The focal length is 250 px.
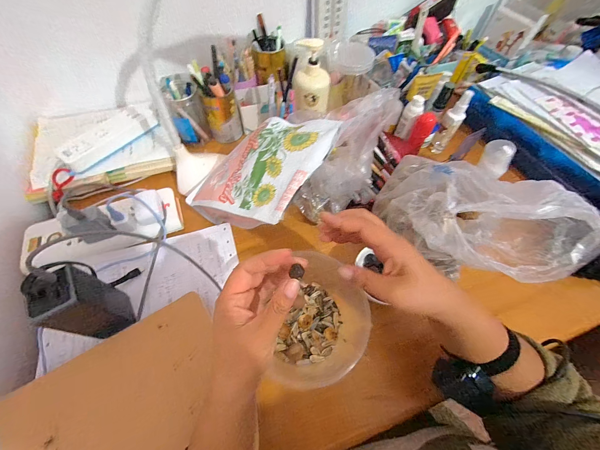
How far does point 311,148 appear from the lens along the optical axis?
344 mm

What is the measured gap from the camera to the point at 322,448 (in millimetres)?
330

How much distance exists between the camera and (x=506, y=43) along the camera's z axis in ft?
2.325

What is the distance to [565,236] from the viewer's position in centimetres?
32.0

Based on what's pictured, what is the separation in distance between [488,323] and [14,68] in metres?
0.884

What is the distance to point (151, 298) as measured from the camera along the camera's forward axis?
0.411m

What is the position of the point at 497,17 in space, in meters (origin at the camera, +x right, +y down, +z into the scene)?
(0.554, -0.582, 0.710)

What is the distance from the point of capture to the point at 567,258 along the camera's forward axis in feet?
1.023

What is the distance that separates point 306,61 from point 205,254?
1.415ft

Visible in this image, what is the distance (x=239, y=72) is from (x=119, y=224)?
394mm

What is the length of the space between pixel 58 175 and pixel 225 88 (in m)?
0.356

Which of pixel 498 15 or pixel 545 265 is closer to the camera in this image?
pixel 545 265

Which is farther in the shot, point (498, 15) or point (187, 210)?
point (498, 15)

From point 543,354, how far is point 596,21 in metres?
1.244

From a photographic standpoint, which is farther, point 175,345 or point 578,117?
point 578,117

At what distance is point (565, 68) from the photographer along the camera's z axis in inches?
24.01

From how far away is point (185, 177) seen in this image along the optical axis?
505 mm

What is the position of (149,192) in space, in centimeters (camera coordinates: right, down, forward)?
(-26.3, -5.7, 44.2)

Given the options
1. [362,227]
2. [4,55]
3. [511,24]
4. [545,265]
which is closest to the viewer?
[362,227]

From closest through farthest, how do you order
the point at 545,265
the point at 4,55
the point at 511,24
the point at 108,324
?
the point at 545,265 → the point at 108,324 → the point at 4,55 → the point at 511,24

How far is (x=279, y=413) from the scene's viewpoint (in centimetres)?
33.3

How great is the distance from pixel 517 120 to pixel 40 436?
3.074ft

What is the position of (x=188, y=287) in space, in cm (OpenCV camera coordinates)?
(-19.0, 10.7, 43.0)
